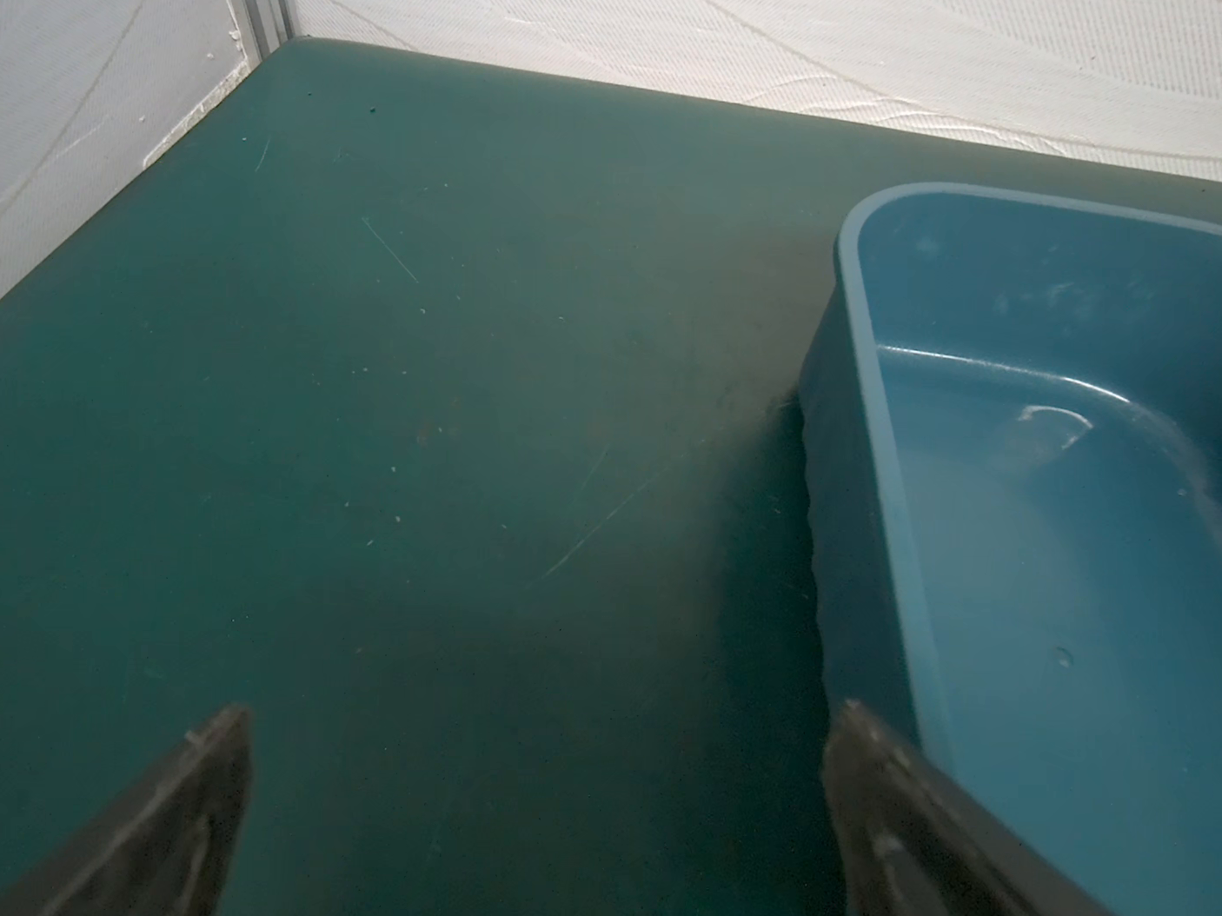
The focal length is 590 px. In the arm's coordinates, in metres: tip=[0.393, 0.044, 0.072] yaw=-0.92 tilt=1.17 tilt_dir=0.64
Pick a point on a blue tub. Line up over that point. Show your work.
Blue tub: pixel (1093, 383)
Going straight down, the gripper lands at: (518, 813)
Offset right in the picture ~ 0.218 m
Offset up in the picture ~ 0.127 m
Picture right, in the arm's axes = (cos(yaw), sin(yaw)) = (cos(-0.92), sin(-0.92)) = (0.606, -0.796)
Picture up, in the arm's axes = (-sin(yaw), cos(yaw)) = (0.796, 0.606)
Move = offset right * picture right + offset up * picture up = 0.218 * (0.606, -0.796) + 0.127 * (0.796, 0.606) = (0.233, -0.097) m
Target = tip + move = (0.393, 0.044) + (0.233, -0.097) = (0.626, -0.053) m
Length of the move = sqrt(0.233**2 + (-0.097)**2) = 0.252 m
Lined up already (within 0.02 m)? 0.252 >= 0.02, so no
